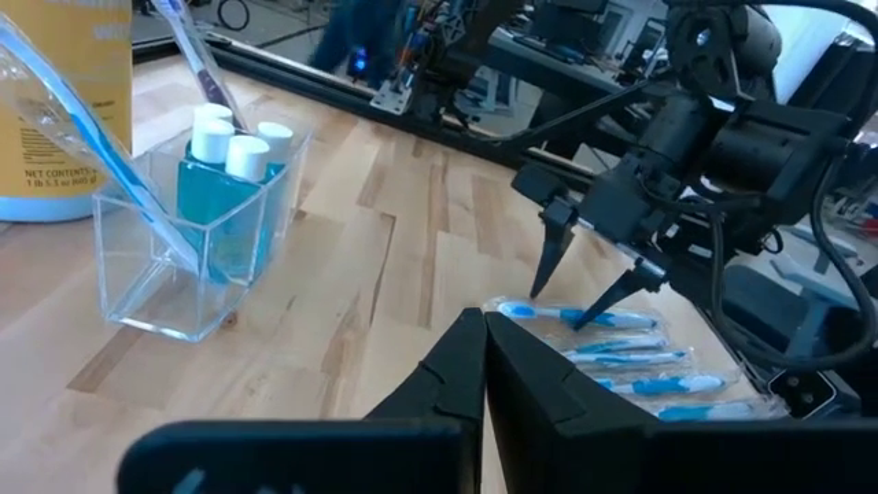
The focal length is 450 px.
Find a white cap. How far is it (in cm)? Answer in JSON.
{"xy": [248, 148], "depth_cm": 25.6}
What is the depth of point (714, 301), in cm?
31.9
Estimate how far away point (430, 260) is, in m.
0.405
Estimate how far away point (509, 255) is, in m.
0.467
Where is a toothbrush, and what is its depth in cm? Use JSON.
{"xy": [523, 308], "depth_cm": 38.2}
